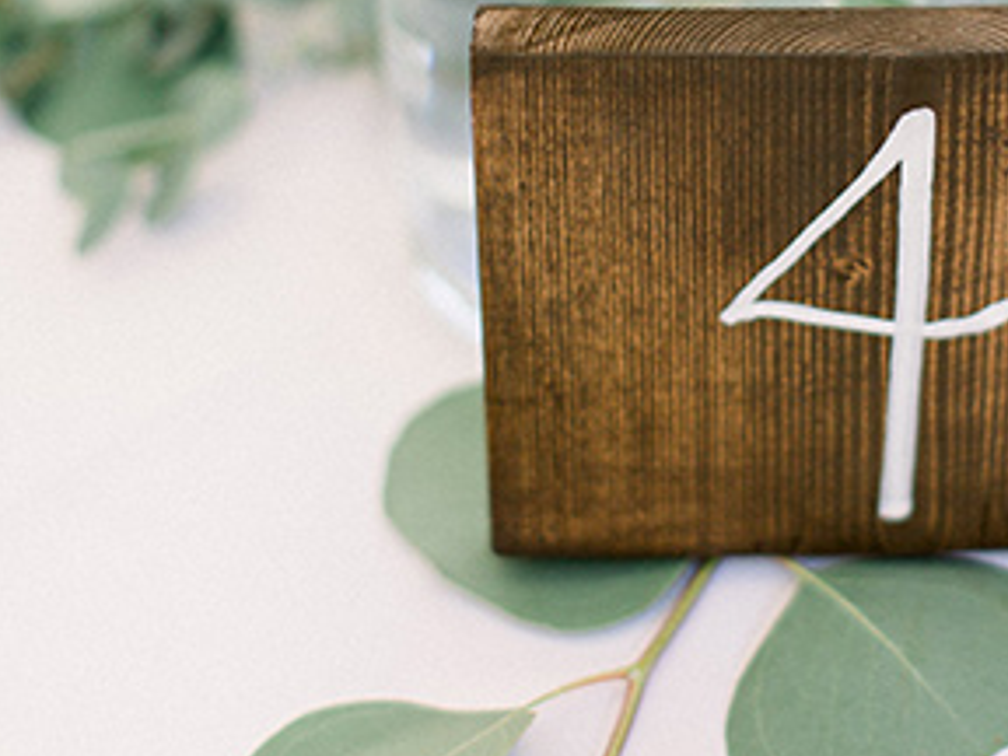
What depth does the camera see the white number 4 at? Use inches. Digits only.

26.8

